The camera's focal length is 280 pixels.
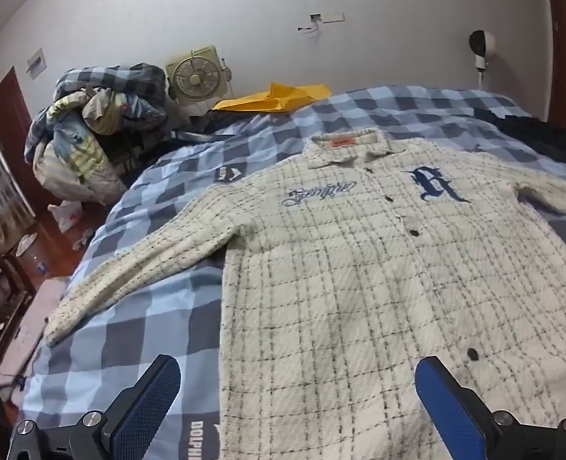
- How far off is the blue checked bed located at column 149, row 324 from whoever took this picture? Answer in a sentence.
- From where the picture was taken, the blue checked bed located at column 149, row 324 is about 368 millimetres away.
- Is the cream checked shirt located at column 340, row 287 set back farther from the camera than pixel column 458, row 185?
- Nope
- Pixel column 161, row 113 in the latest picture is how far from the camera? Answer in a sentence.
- From the look of it, pixel column 161, row 113 in the latest picture is 1647 millimetres from the camera.
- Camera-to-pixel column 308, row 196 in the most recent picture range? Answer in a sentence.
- Pixel column 308, row 196 in the most recent picture has a depth from the camera of 522 millimetres.
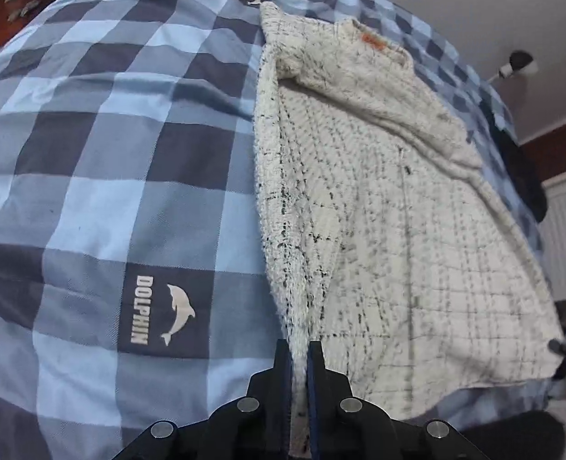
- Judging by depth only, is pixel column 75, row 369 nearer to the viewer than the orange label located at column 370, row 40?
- Yep
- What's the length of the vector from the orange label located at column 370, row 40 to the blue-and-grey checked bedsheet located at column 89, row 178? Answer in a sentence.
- The Euclidean distance from the orange label located at column 370, row 40 to the blue-and-grey checked bedsheet located at column 89, row 178 measures 634 millimetres.
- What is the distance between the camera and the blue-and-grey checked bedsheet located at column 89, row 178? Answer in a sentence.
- The distance from the camera to the blue-and-grey checked bedsheet located at column 89, row 178 is 222 millimetres.
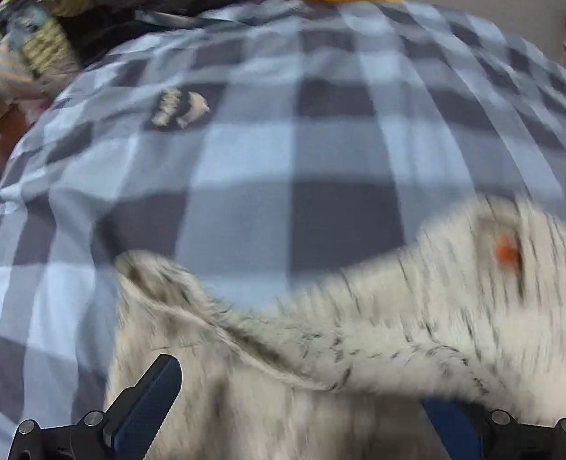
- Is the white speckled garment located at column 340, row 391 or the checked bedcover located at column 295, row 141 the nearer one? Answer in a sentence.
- Of the white speckled garment located at column 340, row 391 and the checked bedcover located at column 295, row 141, the camera is closer to the white speckled garment.
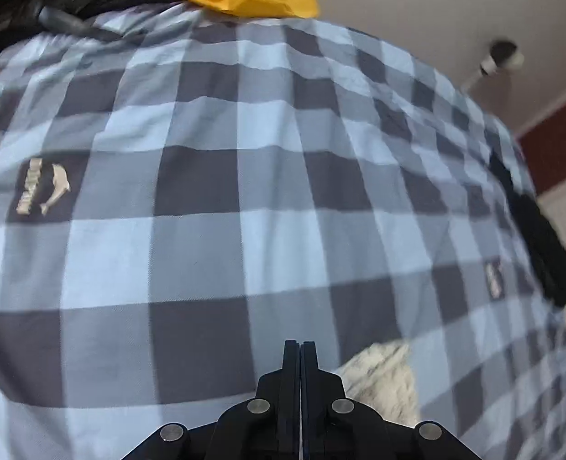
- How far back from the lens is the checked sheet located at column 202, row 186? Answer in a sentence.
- The checked sheet located at column 202, row 186 sits 260 millimetres from the camera.
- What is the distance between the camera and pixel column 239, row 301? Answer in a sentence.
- Relative to the camera, pixel column 239, row 301 sits at a depth of 224 millimetres.
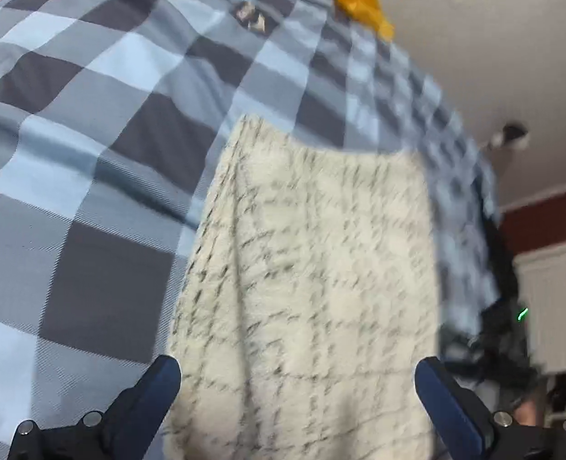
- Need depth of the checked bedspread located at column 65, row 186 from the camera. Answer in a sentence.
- The checked bedspread located at column 65, row 186 is at a depth of 158 millimetres.
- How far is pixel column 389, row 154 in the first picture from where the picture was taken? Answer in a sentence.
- The distance from the camera to pixel column 389, row 154 in the first picture is 596 millimetres.
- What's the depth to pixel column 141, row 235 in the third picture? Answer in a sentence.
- Seen from the camera, pixel column 141, row 235 in the third picture lies at a depth of 194 millimetres.
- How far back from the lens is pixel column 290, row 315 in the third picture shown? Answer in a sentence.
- Relative to the camera, pixel column 290, row 315 in the third picture shown sits at a depth of 147 millimetres.
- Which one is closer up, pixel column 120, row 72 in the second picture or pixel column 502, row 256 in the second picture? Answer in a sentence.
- In the depth comparison of pixel column 120, row 72 in the second picture and pixel column 502, row 256 in the second picture, the closer one is pixel column 120, row 72 in the second picture.
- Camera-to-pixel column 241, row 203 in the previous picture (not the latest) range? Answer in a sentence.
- The z-distance from the camera to pixel column 241, row 203 in the previous picture (not the latest) is 266 millimetres.
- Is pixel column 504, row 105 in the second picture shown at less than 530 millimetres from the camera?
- Nope
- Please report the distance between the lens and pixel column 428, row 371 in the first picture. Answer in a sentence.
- Seen from the camera, pixel column 428, row 371 in the first picture lies at a depth of 84 millimetres.
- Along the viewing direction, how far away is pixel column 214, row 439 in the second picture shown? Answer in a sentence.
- From where the picture was taken, pixel column 214, row 439 in the second picture shown is about 58 millimetres away.
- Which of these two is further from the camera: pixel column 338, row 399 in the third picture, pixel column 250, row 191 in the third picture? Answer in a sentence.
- Seen from the camera, of pixel column 338, row 399 in the third picture and pixel column 250, row 191 in the third picture the further one is pixel column 250, row 191 in the third picture.
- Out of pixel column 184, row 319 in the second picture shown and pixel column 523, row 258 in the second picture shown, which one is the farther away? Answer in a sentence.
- From the camera's viewpoint, the farther of pixel column 184, row 319 in the second picture shown and pixel column 523, row 258 in the second picture shown is pixel column 523, row 258 in the second picture shown.
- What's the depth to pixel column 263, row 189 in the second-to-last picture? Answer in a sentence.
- Pixel column 263, row 189 in the second-to-last picture is at a depth of 282 millimetres.
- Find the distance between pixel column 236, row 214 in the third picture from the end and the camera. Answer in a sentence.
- Pixel column 236, row 214 in the third picture from the end has a depth from the camera of 191 millimetres.
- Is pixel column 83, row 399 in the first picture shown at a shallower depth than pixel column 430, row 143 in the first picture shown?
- Yep
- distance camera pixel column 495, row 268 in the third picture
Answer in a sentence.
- In camera coordinates, pixel column 495, row 268 in the third picture has a depth of 138 millimetres.
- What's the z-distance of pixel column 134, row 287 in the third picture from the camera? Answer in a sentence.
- The camera's distance to pixel column 134, row 287 in the third picture comes out to 150 millimetres.
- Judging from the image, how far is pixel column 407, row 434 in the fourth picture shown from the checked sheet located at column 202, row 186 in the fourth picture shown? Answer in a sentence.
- The estimated distance from the checked sheet located at column 202, row 186 in the fourth picture shown to pixel column 407, row 434 in the fourth picture shown is 252 millimetres.
